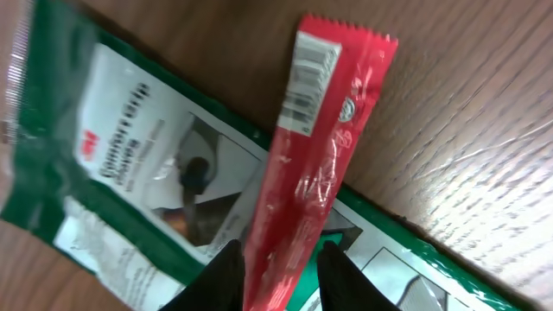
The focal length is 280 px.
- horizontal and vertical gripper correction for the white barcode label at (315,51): 13mm right; 62mm up
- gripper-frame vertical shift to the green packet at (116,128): 29mm up
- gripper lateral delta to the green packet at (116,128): 71mm left
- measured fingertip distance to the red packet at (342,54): 70mm
